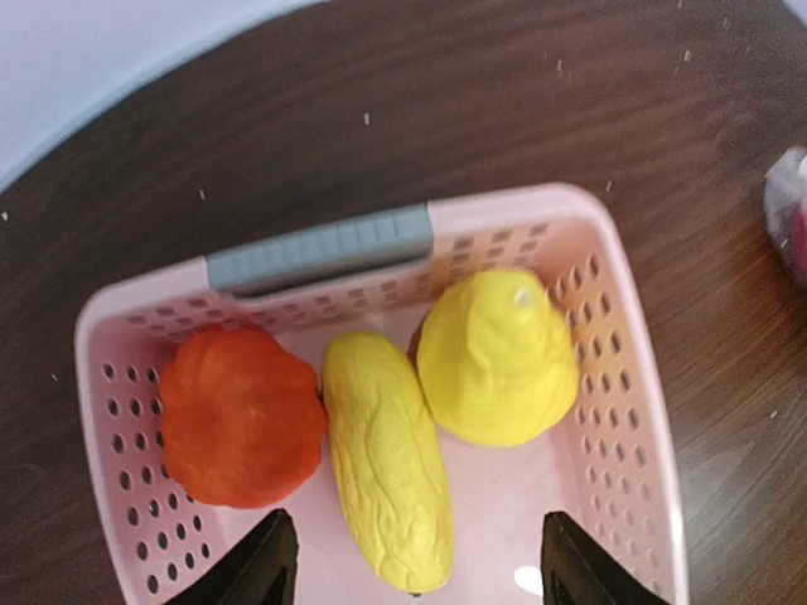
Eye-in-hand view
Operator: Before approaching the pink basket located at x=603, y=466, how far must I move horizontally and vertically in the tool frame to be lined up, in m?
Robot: 0.082 right; 0.043 down
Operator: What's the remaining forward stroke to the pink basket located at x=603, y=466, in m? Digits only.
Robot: 0.063
